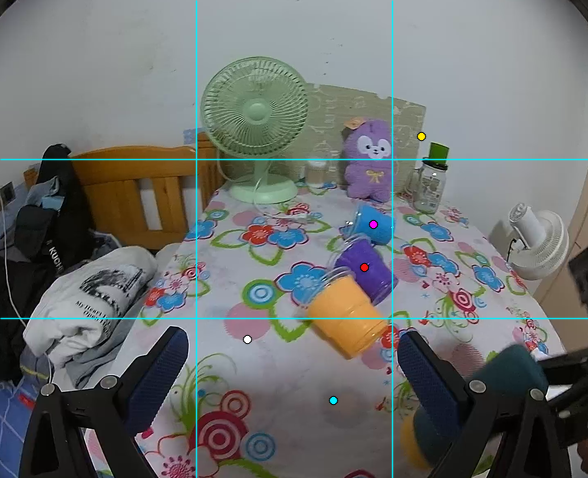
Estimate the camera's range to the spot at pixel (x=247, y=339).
~0.267 m
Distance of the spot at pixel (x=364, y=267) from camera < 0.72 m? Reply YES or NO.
YES
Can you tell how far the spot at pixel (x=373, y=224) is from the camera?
~0.426 m
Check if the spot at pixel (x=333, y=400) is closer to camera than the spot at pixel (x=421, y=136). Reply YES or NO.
YES
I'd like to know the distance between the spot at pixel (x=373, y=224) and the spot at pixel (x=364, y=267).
~0.142 m
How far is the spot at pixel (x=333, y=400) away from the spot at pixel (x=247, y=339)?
~0.117 m
